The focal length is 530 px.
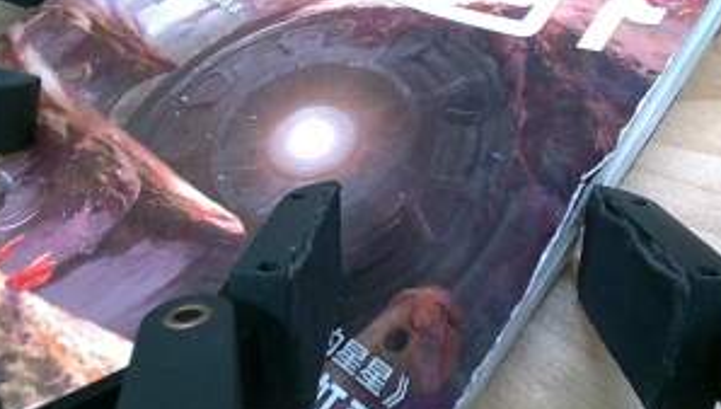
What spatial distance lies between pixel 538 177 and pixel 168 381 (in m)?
0.067

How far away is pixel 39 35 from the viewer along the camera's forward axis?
173 mm

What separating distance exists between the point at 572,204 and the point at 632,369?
29mm

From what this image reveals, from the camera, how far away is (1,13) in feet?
0.657

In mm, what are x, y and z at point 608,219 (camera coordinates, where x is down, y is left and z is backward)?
(2, -39, -79)

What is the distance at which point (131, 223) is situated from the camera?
0.382 feet

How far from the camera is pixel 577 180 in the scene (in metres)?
0.090

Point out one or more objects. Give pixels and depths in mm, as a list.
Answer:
- magazine [368,124]: 116 mm

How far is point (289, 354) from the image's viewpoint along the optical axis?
2.78 inches

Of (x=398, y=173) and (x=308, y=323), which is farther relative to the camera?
(x=398, y=173)

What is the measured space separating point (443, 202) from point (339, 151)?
0.093 ft

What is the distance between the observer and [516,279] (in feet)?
0.285

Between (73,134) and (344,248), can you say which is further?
(73,134)

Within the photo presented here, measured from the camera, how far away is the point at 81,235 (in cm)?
11.8

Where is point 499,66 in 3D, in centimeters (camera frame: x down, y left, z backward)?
(-2.9, -3.0, -10.9)

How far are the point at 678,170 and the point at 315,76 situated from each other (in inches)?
3.50

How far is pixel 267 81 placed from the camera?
0.136m
